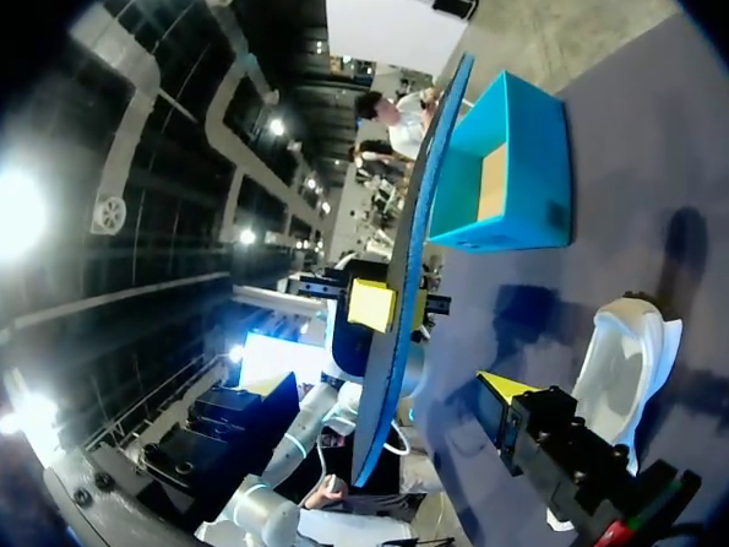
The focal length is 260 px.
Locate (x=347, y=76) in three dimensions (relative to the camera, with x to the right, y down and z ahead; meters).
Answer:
(-0.602, -5.364, 5.544)

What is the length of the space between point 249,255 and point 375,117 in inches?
261.90

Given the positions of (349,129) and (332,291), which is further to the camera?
(349,129)

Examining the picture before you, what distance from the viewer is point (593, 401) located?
0.154 meters

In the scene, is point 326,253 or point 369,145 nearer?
point 369,145

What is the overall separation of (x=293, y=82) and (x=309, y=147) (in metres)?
2.232

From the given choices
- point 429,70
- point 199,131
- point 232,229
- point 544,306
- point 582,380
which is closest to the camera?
point 582,380

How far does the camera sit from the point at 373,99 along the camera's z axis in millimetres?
1366

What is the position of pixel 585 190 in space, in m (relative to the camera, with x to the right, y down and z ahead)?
(0.339, -0.135, 0.277)

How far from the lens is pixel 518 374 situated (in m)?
0.381

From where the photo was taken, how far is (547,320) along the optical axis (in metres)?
0.342

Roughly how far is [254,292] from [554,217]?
7.200m

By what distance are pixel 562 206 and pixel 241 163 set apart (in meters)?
6.976

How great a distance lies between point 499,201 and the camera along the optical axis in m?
0.552

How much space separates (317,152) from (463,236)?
789.0 centimetres

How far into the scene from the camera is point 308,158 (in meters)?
7.298

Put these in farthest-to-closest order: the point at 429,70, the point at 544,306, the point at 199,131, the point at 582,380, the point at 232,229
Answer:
the point at 232,229, the point at 429,70, the point at 199,131, the point at 544,306, the point at 582,380

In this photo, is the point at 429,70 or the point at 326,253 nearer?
the point at 429,70

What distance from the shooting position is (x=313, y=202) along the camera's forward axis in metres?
7.546

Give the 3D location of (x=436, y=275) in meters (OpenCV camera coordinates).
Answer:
(0.936, 0.021, 3.261)

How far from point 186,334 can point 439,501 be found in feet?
19.881

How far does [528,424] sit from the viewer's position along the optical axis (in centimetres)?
5.8

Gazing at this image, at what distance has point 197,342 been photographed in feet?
17.716
